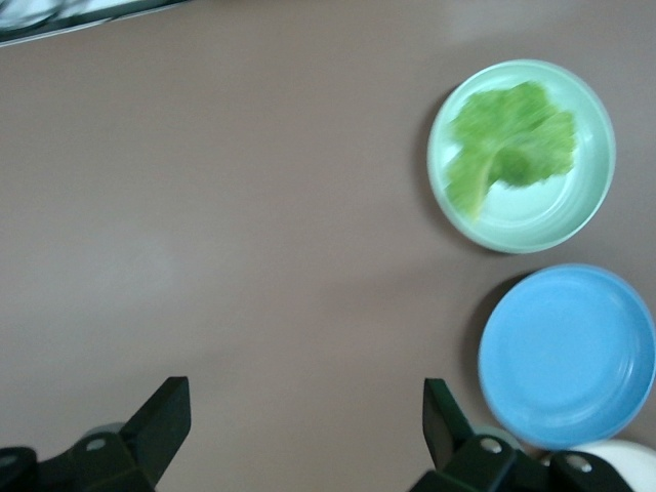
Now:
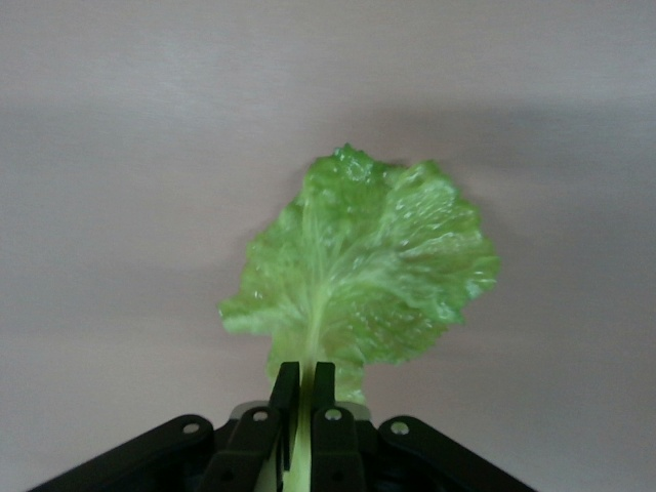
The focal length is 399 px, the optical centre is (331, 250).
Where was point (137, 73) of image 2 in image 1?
[46, 335]
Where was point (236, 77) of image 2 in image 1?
[94, 323]
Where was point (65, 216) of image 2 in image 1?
[15, 419]
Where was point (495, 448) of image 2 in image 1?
[299, 478]
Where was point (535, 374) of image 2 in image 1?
[297, 424]
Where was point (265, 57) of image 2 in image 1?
[105, 311]
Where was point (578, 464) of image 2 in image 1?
[349, 471]
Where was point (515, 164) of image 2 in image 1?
[235, 323]
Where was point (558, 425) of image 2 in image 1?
[325, 451]
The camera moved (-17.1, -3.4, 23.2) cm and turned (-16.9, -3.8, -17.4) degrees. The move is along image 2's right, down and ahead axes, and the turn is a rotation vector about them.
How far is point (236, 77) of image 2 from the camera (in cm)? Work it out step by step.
In image 1: (94, 323)
Lens distortion: small
Corrected for the turn = (94, 323) rotated by (16.9, 3.8, 17.4) degrees = (132, 137)
Disparity in x = 132 - 236 = -104 px
Pixels from centre = 132 - 331 = -199 px
Depth = (focal length * move right - pixels from centre * move ahead) / disparity = (399 * (-17.1) - (-199) * 23.2) / (-104) = (-6822.9 - (-4616.8)) / (-104) = -2206.1 / (-104) = 21.2 cm
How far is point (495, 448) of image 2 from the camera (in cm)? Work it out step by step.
In image 1: (299, 478)
Lens distortion: small
Corrected for the turn = (299, 478) rotated by (16.9, 3.8, 17.4) degrees = (285, 328)
Disparity in x = 285 - 495 = -210 px
Pixels from centre = 285 - 331 = -46 px
Depth = (focal length * move right - pixels from centre * move ahead) / disparity = (399 * (-17.1) - (-46) * 23.2) / (-210) = (-6822.9 - (-1067.2)) / (-210) = -5755.7 / (-210) = 27.4 cm
